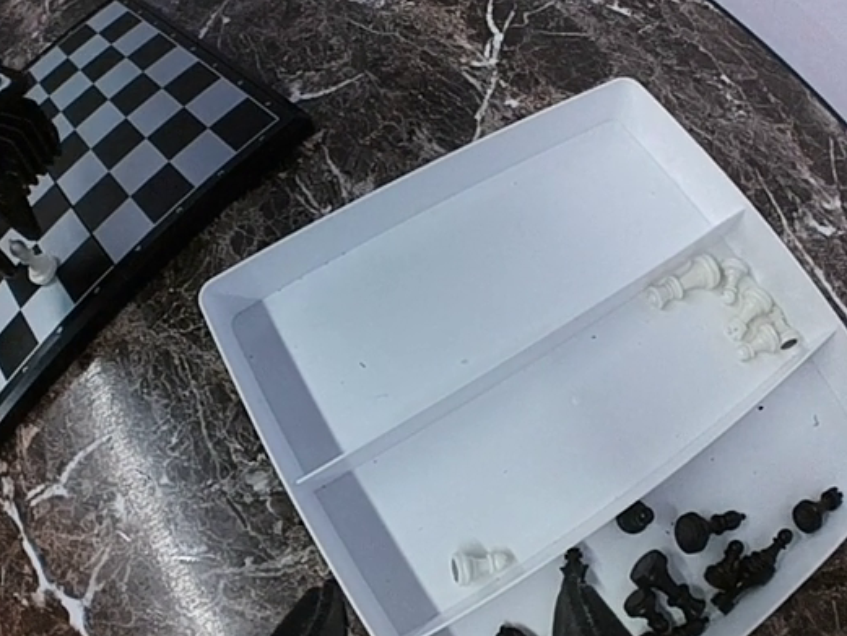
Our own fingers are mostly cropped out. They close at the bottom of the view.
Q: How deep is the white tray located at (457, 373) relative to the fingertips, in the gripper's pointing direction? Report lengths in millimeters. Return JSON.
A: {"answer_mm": 168}
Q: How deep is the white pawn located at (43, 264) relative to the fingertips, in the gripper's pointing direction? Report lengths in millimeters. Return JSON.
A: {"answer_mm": 190}
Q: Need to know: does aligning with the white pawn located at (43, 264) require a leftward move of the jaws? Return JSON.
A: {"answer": true}
